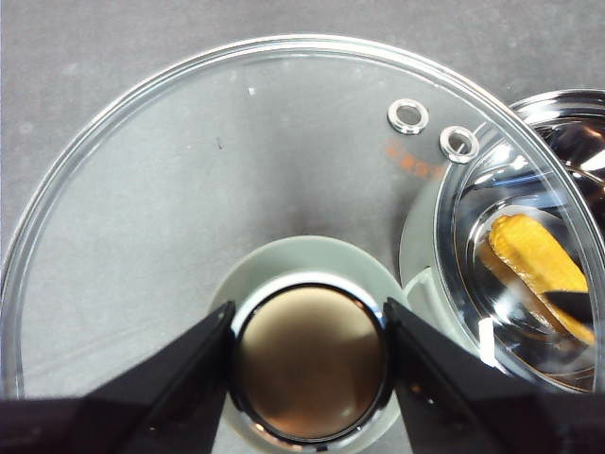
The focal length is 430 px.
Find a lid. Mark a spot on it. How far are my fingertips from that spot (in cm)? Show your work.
Where the fingertips would meet: pixel (309, 314), depth ≈ 13.3 cm
Lid: pixel (266, 139), depth ≈ 48.7 cm
Forward = object depth − fingertip depth = 48.7 − 13.3 = 35.4 cm
Right of the fingertips ≈ -4.9 cm
Down from the fingertips ≈ -12.7 cm
Distance = √(forward² + right² + down²) = √(35.4² + (-4.9)² + (-12.7)²) = 37.9 cm
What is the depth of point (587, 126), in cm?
34.2
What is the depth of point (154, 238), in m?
0.458
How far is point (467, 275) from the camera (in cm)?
38.3
